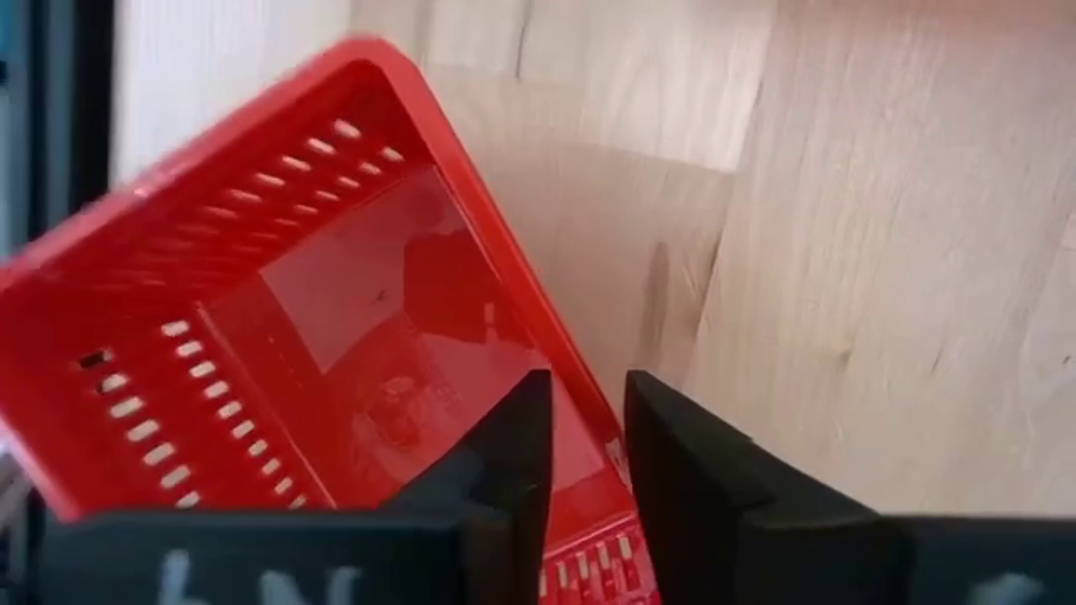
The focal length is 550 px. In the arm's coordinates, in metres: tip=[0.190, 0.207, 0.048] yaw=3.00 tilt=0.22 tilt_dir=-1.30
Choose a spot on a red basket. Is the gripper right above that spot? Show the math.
Red basket: at (278, 318)
Where the gripper would land: (584, 333)
Offset right in the picture ~ -0.093 m
Offset up in the picture ~ 0.005 m
Picture right, in the arm's axes = (cos(yaw), sin(yaw)) = (cos(3.00), sin(3.00)) = (-0.990, 0.141)
Picture up, in the arm's axes = (-sin(yaw), cos(yaw)) = (-0.141, -0.990)
Move = offset right * picture right + offset up * picture up = -0.093 * (-0.990, 0.141) + 0.005 * (-0.141, -0.990) = (0.091, -0.018) m
New position = tip + move = (0.190, 0.207) + (0.091, -0.018) = (0.281, 0.189) m
Length of the move = sqrt(0.091**2 + (-0.018)**2) = 0.093 m
Lined up (within 0.02 m)? 0.093 >= 0.02, so no
